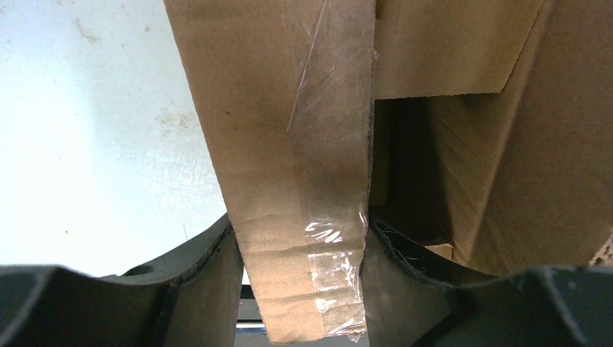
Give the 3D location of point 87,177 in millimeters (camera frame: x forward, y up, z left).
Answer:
(214, -2, 154)

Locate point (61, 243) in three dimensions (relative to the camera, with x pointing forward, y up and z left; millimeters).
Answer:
(240, -54, 193)

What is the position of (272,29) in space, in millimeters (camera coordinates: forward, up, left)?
(70, 33, 8)

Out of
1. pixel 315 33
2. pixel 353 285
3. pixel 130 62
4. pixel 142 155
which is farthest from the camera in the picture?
pixel 142 155

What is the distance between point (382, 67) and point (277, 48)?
3.3cm

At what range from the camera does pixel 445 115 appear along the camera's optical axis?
13.2 centimetres

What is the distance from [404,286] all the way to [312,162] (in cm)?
4.1

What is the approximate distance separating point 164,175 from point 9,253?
0.445 feet

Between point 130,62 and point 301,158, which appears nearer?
point 301,158

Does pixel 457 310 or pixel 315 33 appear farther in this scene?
pixel 315 33

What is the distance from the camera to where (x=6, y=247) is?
231 millimetres

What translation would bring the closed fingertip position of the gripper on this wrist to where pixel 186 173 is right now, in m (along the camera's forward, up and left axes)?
(0.081, 0.018, 0.089)

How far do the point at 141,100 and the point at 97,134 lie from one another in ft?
0.12

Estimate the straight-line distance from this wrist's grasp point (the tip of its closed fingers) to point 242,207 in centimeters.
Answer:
5.5

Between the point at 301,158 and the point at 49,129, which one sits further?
the point at 49,129

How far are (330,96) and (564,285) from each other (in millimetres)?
61

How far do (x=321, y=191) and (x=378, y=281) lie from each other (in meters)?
0.04

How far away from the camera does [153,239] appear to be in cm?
25.9

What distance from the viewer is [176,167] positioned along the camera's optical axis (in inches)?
8.87

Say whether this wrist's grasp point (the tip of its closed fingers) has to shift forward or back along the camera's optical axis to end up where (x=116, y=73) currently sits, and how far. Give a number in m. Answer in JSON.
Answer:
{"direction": "forward", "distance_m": 0.032}

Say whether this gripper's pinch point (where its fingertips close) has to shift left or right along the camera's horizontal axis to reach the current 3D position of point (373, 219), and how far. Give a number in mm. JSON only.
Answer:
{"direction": "right", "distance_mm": 27}

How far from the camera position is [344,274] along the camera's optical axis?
0.12 metres

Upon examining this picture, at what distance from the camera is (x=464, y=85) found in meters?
0.10

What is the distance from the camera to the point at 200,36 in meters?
0.07

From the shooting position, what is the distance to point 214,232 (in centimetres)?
10.5

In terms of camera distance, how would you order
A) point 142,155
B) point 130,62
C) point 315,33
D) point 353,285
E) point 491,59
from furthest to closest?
point 142,155 > point 130,62 > point 353,285 > point 491,59 > point 315,33

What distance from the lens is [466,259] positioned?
0.402 feet
